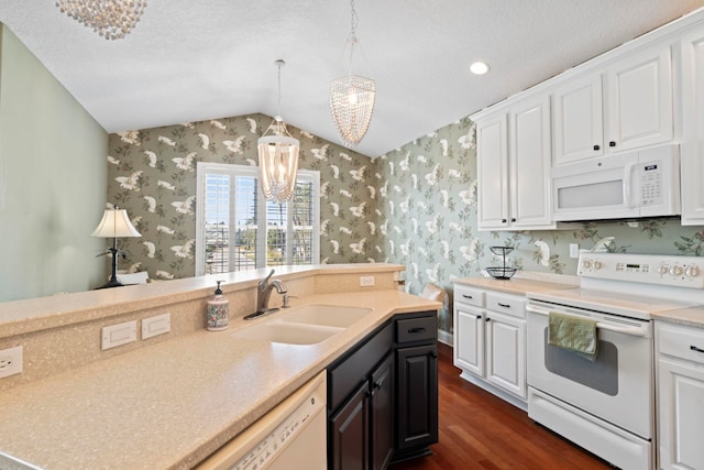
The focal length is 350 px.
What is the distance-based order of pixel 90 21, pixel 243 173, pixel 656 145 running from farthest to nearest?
pixel 243 173 → pixel 656 145 → pixel 90 21

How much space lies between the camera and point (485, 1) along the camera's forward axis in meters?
2.25

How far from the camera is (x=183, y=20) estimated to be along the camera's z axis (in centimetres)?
254

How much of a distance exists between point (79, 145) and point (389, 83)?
318cm

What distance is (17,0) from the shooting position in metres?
2.04

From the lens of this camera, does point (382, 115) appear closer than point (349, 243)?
Yes

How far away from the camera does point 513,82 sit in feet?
9.87

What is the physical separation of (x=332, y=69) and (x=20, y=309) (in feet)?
10.6

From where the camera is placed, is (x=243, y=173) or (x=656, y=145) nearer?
(x=656, y=145)

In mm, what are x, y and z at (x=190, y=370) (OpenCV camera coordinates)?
(-464, 390, 1004)

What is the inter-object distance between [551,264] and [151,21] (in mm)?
3619

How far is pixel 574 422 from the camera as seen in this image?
2.12 meters

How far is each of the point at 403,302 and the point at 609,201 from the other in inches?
58.5

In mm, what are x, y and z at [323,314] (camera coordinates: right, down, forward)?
(-164, 464, 2041)

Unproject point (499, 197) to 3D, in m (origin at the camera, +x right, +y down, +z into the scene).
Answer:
(1.31, -0.33, 3.09)

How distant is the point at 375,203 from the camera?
5.88 meters

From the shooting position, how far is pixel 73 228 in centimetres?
336

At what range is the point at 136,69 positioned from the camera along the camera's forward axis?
3.08 m

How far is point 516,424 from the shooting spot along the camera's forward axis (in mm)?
2395

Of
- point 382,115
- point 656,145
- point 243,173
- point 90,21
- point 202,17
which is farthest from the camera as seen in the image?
point 243,173

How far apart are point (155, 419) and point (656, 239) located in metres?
2.86

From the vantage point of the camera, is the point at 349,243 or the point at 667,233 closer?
the point at 667,233

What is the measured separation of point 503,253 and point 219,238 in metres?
3.71
